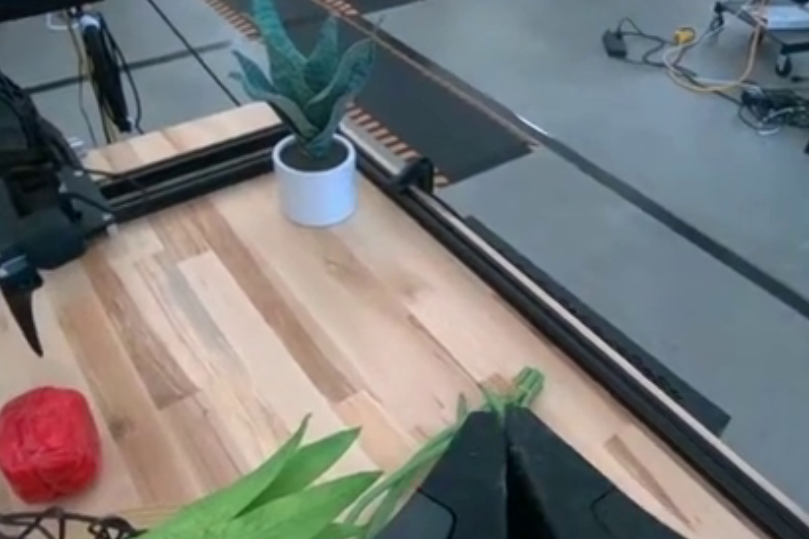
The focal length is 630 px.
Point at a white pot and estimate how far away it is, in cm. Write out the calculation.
Position in the image: (313, 191)
Edges: (278, 180), (355, 180)
Size in pixels = 355 - 278 = 77 px
Physical size ~ 9.1 cm
Distance = focal length * physical size / size in pixels = 630 * 9.1 / 77 = 74.5 cm
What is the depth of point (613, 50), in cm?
330.6
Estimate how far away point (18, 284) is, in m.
0.481
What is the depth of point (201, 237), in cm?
75.7
